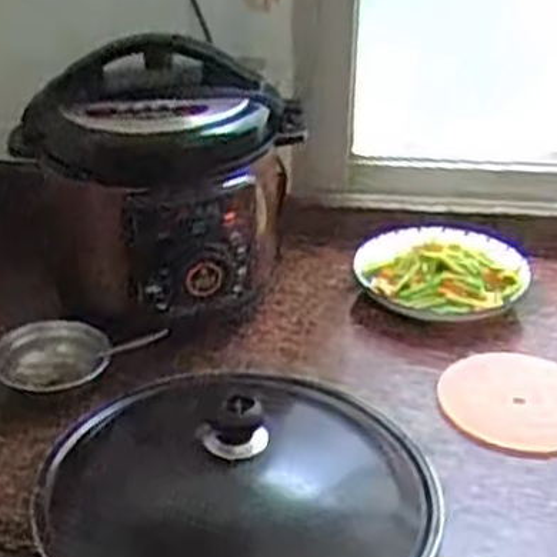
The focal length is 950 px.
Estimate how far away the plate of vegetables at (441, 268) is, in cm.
106.9
